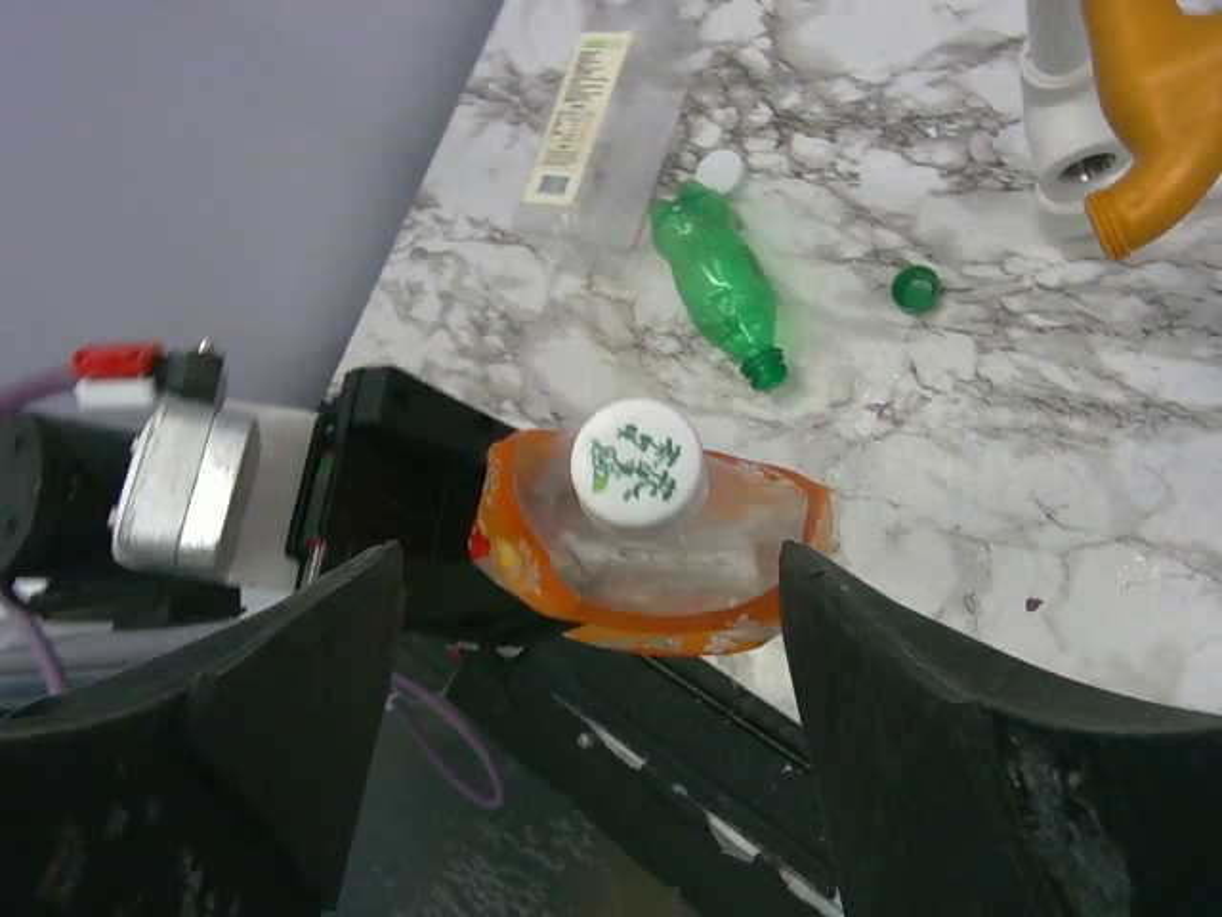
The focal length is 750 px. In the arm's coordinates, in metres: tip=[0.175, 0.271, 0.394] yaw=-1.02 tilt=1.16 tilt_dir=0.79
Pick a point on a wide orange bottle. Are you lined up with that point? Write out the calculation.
Wide orange bottle: at (631, 533)
Where the gripper would land if it went straight down: (709, 580)
Gap right in the picture: about 0.002 m
Gap up in the picture: about 0.008 m
Picture right, in the arm's axes = (cos(yaw), sin(yaw)) = (cos(-1.02), sin(-1.02)) = (0.523, -0.852)
Picture up, in the arm's axes = (-sin(yaw), cos(yaw)) = (0.852, 0.523)
Move = gap right * picture right + gap up * picture up = 0.002 * (0.523, -0.852) + 0.008 * (0.852, 0.523) = (0.008, 0.002) m
Goal = tip + move = (0.175, 0.271) + (0.008, 0.002) = (0.183, 0.273) m
Distance to move = sqrt(0.008^2 + 0.002^2) = 0.008 m
Lined up (within 0.02 m)? 0.008 < 0.02, so yes
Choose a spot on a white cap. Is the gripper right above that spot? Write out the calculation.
White cap: at (638, 472)
Where the gripper would land if it went straight down: (709, 580)
Gap right in the picture: about 0.007 m (measured in the arm's xy plane; from this camera angle, the point appears left of the landing spot)
Gap up in the picture: about 0.019 m
Picture right, in the arm's axes = (cos(yaw), sin(yaw)) = (cos(-1.02), sin(-1.02)) = (0.523, -0.852)
Picture up, in the arm's axes = (-sin(yaw), cos(yaw)) = (0.852, 0.523)
Move = gap right * picture right + gap up * picture up = 0.007 * (0.523, -0.852) + 0.019 * (0.852, 0.523) = (0.020, 0.004) m
Goal = tip + move = (0.175, 0.271) + (0.020, 0.004) = (0.195, 0.275) m
Distance to move = sqrt(0.020^2 + 0.004^2) = 0.02040 m
Lined up (within 0.02 m)? 0.02040 >= 0.02, so no
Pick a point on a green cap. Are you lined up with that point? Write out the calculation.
Green cap: at (913, 287)
Where the gripper would land if it went straight down: (709, 580)
Gap right in the picture: about 0.029 m
Gap up in the picture: about 0.208 m
Picture right, in the arm's axes = (cos(yaw), sin(yaw)) = (cos(-1.02), sin(-1.02)) = (0.523, -0.852)
Picture up, in the arm's axes = (-sin(yaw), cos(yaw)) = (0.852, 0.523)
Move = gap right * picture right + gap up * picture up = 0.029 * (0.523, -0.852) + 0.208 * (0.852, 0.523) = (0.192, 0.084) m
Goal = tip + move = (0.175, 0.271) + (0.192, 0.084) = (0.367, 0.355) m
Distance to move = sqrt(0.192^2 + 0.084^2) = 0.210 m
Lined up (within 0.02 m)? 0.210 >= 0.02, so no
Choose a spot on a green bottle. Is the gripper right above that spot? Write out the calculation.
Green bottle: at (728, 295)
Where the gripper would land if it went straight down: (709, 580)
Gap right in the picture: about -0.084 m (measured in the arm's xy plane; from this camera angle, the point appears right of the landing spot)
Gap up in the picture: about 0.213 m
Picture right, in the arm's axes = (cos(yaw), sin(yaw)) = (cos(-1.02), sin(-1.02)) = (0.523, -0.852)
Picture up, in the arm's axes = (-sin(yaw), cos(yaw)) = (0.852, 0.523)
Move = gap right * picture right + gap up * picture up = -0.084 * (0.523, -0.852) + 0.213 * (0.852, 0.523) = (0.138, 0.183) m
Goal = tip + move = (0.175, 0.271) + (0.138, 0.183) = (0.313, 0.454) m
Distance to move = sqrt(0.138^2 + 0.183^2) = 0.229 m
Lined up (within 0.02 m)? 0.229 >= 0.02, so no
